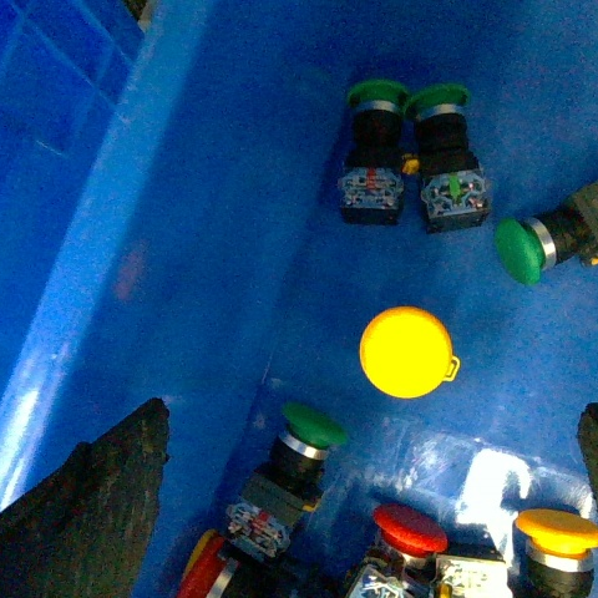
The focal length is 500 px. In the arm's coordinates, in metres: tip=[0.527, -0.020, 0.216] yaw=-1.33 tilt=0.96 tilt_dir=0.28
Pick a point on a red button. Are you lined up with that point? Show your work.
Red button: pixel (409, 530)
Where the gripper would land, going straight down: (347, 487)
Error right in the image ≈ 0.029 m
Error up in the image ≈ -0.020 m
Image right, in the arm's axes = (cos(yaw), sin(yaw)) = (cos(-1.33), sin(-1.33)) = (0.238, -0.971)
Image up, in the arm's axes = (-sin(yaw), cos(yaw)) = (0.971, 0.238)
Move = error right * image right + error up * image up = 0.029 * (0.238, -0.971) + (-0.020) * (0.971, 0.238) = (-0.013, -0.033) m
Goal = tip + move = (0.527, -0.020) + (-0.013, -0.033) = (0.514, -0.053) m
Length of the move = sqrt((-0.013)^2 + (-0.033)^2) = 0.035 m
Lined up (within 0.02 m)? 0.035 >= 0.02, so no
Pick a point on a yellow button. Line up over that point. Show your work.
Yellow button: pixel (558, 535)
Where the gripper would land, going straight down: (347, 487)
Error right in the image ≈ 0.095 m
Error up in the image ≈ -0.022 m
Image right, in the arm's axes = (cos(yaw), sin(yaw)) = (cos(-1.33), sin(-1.33)) = (0.238, -0.971)
Image up, in the arm's axes = (-sin(yaw), cos(yaw)) = (0.971, 0.238)
Move = error right * image right + error up * image up = 0.095 * (0.238, -0.971) + (-0.022) * (0.971, 0.238) = (0.001, -0.097) m
Goal = tip + move = (0.527, -0.020) + (0.001, -0.097) = (0.528, -0.117) m
Length of the move = sqrt(0.001^2 + (-0.097)^2) = 0.097 m
Lined up to begin with (within 0.02 m)? 0.097 >= 0.02, so no
